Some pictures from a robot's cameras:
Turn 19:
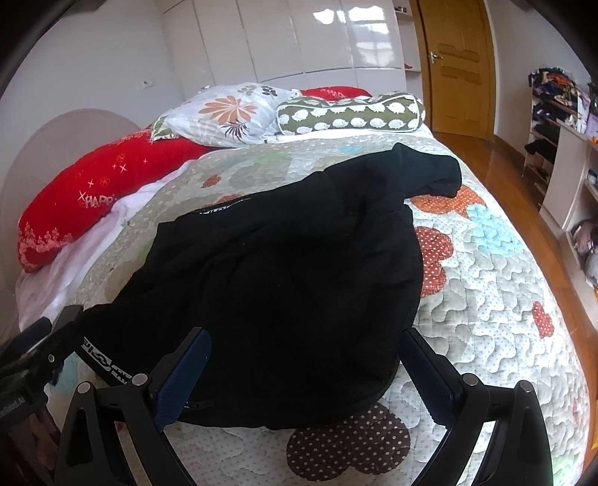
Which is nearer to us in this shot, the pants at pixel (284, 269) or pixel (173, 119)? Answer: pants at pixel (284, 269)
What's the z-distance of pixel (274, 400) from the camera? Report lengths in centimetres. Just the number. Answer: 13.0
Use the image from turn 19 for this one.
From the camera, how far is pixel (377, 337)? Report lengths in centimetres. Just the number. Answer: 15.0
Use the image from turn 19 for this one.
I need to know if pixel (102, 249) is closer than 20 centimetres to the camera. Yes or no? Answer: no
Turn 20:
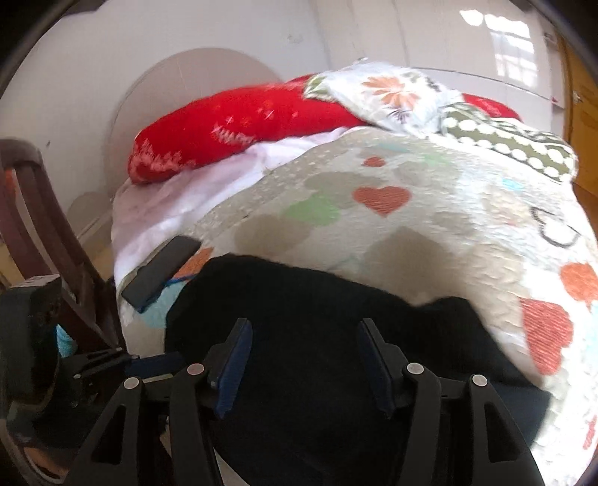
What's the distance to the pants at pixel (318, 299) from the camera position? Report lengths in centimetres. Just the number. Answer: 19.2
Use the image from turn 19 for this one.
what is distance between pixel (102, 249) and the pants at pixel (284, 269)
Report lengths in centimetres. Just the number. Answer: 46.5
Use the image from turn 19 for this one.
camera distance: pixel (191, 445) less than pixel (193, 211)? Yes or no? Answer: yes
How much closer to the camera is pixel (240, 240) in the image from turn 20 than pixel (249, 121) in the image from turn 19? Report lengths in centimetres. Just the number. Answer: 25.1
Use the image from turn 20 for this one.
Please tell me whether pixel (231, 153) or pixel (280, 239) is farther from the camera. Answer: pixel (231, 153)
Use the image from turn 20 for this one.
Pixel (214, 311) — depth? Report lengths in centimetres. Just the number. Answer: 20.5
